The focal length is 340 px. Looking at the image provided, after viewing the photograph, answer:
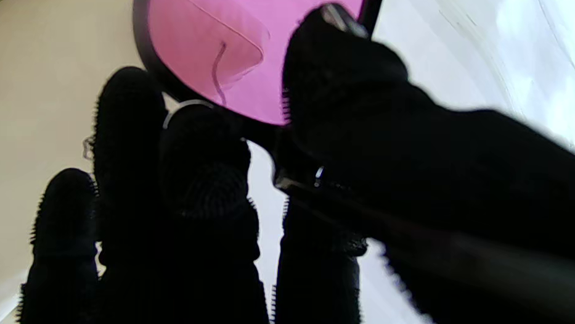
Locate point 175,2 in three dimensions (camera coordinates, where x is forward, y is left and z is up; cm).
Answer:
(33.8, 12.0, 17.1)

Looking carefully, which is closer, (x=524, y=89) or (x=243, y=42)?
(x=243, y=42)

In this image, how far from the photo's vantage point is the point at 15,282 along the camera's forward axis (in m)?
0.27

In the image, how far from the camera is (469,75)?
0.56 m

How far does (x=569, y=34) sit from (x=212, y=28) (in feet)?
2.86

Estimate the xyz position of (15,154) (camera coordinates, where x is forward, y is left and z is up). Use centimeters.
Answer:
(26.8, 24.2, 0.6)

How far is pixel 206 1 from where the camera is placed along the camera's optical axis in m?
0.35

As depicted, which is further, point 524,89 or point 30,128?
point 524,89

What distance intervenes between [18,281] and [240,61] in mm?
304

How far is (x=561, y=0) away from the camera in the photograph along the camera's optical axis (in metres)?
0.84

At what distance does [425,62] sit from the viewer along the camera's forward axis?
513 millimetres

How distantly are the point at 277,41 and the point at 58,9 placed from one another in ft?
0.76

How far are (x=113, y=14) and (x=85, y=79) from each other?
7.4 cm

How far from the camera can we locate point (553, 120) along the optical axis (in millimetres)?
731

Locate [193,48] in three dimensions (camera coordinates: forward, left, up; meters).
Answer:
(0.349, 0.102, 0.123)

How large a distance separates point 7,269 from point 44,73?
0.18 meters

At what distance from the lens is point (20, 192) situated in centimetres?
26.9

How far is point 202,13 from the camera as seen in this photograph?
0.35m

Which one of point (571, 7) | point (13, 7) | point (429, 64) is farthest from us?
point (571, 7)

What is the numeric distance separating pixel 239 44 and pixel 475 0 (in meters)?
0.44

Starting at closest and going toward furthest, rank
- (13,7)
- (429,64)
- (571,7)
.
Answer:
(13,7) → (429,64) → (571,7)

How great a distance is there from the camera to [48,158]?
0.28 m

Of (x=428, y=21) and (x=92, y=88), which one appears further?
(x=428, y=21)
